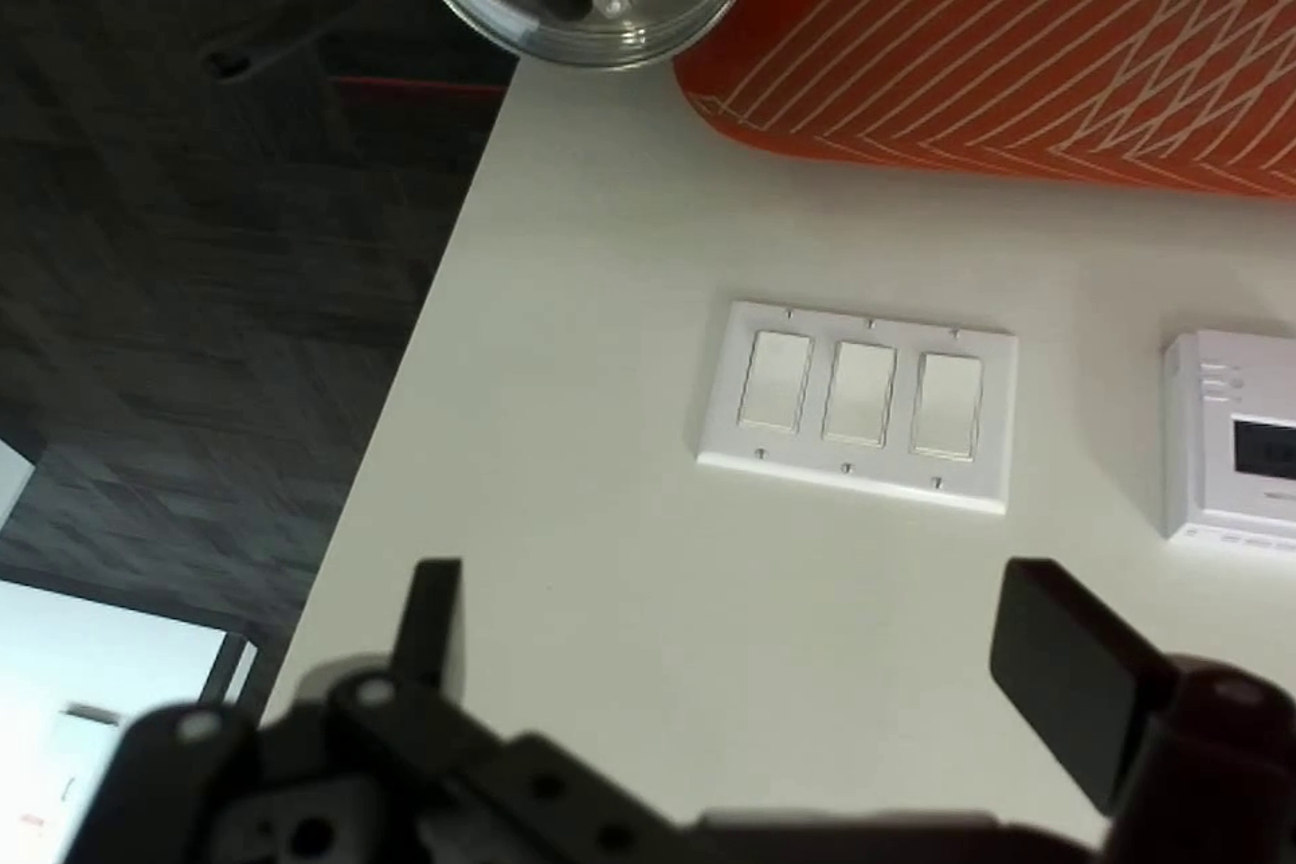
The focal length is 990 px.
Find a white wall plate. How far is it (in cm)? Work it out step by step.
Position in the image: (893, 472)
Opposite edges: (711, 375), (1012, 424)
Span in pixels = √((1012 − 711)² + (424 − 375)²) = 305 px
Actual span ≈ 16.3 cm
Depth = focal length × actual span ÷ span in pixels = 990 × 16.3 ÷ 305 = 52.9 cm
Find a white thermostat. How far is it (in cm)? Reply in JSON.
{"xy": [1284, 452], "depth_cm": 48.9}
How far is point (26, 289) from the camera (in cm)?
298.1
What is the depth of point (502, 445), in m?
0.565
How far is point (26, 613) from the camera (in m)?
5.175
